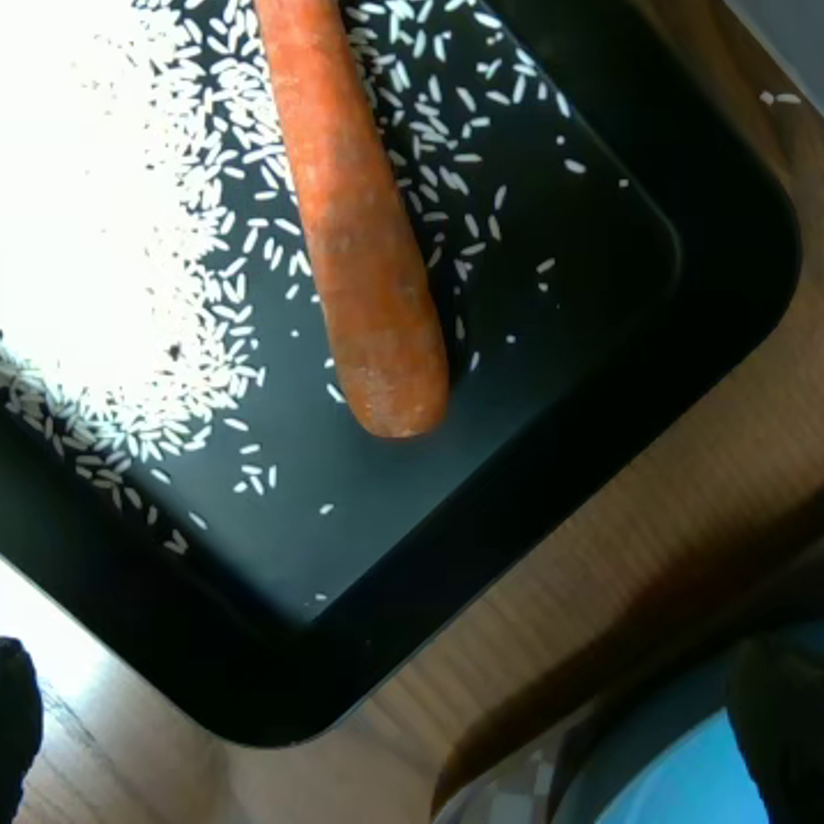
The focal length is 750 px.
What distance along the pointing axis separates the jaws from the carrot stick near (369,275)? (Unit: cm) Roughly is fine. about 10cm
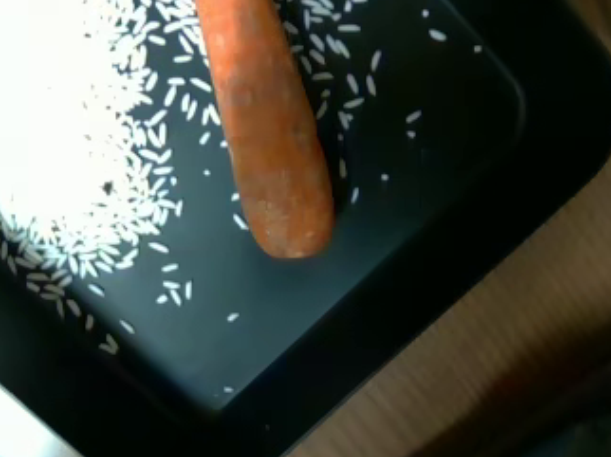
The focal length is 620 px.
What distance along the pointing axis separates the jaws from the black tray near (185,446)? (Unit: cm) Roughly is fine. about 9cm
